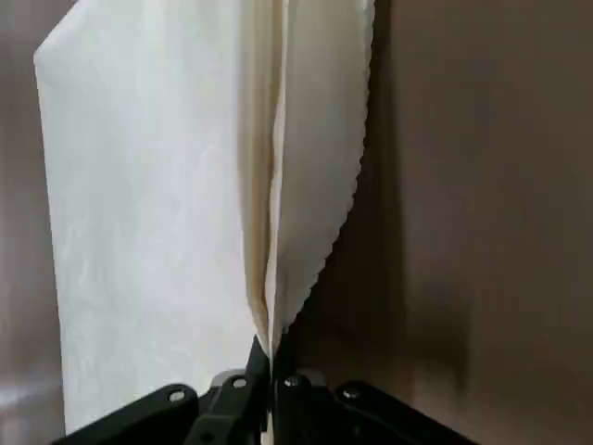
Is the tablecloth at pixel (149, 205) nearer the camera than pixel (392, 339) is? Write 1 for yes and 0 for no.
0
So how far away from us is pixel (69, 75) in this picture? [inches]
Pixel (69, 75) sits about 11.8 inches away.
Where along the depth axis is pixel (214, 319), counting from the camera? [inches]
8.0 inches.
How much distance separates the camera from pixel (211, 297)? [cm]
Roughly 20.4 centimetres from the viewpoint.
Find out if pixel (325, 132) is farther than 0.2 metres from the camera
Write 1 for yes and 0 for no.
0
